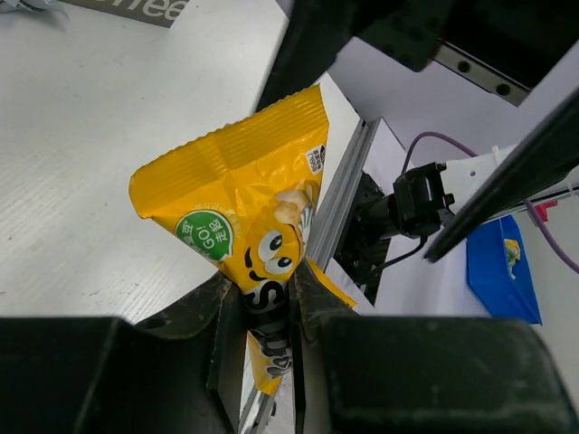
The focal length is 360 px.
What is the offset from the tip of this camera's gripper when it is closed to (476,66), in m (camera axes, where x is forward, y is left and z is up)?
(0.007, -0.092, 0.086)

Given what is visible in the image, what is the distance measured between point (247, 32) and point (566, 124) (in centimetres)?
49.7

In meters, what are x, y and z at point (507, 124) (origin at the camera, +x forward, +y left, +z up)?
(0.673, -0.429, 0.184)

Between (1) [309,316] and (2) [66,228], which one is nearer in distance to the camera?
(1) [309,316]

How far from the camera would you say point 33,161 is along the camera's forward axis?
269 mm

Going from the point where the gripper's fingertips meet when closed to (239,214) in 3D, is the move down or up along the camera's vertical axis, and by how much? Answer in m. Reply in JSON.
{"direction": "up", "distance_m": 0.018}

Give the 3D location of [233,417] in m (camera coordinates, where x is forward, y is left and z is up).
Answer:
(0.086, 0.012, -0.048)

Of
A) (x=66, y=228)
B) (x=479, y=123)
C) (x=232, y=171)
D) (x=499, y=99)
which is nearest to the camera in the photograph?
(x=232, y=171)

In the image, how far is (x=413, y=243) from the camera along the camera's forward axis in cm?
68.6

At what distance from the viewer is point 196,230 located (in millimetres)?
103

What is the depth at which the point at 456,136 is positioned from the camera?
2.380 ft

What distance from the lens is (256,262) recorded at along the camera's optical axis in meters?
0.11

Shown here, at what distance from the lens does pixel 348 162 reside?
60.9cm

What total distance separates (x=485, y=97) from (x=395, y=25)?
0.60 meters

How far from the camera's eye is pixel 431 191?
446 mm

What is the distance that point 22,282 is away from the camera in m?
0.24

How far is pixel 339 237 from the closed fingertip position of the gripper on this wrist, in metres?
0.37

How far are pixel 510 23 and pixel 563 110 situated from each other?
5.8cm

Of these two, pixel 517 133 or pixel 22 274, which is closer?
pixel 22 274

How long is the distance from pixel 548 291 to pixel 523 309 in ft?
2.17

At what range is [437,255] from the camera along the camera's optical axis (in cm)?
13.0

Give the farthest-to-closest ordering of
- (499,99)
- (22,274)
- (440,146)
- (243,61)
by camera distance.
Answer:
(440,146)
(499,99)
(243,61)
(22,274)

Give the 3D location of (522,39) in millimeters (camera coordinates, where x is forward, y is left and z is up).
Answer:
(141, -96, 73)

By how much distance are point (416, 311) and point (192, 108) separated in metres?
0.49

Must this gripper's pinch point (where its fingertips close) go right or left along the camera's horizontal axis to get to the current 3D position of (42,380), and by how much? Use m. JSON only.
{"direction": "left", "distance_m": 0.016}

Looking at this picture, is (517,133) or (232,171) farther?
(517,133)

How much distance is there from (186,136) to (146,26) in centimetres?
13.1
